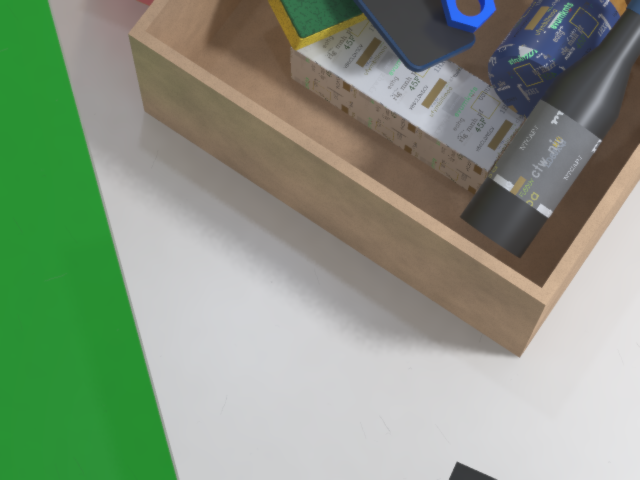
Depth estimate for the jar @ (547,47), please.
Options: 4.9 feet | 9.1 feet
4.9 feet
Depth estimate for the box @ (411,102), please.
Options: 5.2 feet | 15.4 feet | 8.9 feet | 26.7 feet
5.2 feet
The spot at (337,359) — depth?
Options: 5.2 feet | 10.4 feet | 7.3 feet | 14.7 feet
5.2 feet
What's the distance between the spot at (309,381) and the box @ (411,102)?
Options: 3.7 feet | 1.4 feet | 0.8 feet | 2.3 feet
0.8 feet
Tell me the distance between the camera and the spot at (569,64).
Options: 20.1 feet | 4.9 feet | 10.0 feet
4.9 feet
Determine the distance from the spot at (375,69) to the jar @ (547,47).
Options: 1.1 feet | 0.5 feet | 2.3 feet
0.5 feet
